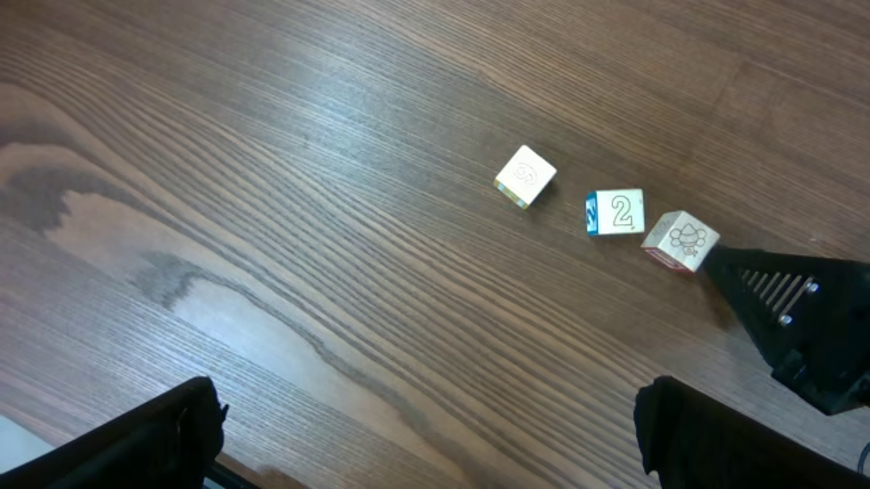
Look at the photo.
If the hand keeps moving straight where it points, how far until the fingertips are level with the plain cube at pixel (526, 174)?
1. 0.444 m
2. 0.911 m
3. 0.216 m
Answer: 3.
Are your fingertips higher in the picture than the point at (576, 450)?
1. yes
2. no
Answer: 1.
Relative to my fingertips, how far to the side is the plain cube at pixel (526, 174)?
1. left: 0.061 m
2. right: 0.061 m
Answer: 2.
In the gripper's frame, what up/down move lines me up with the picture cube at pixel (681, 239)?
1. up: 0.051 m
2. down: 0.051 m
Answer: 2.
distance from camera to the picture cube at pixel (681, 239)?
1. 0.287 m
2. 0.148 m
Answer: 1.
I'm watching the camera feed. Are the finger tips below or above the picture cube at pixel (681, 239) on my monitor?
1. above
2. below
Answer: 2.
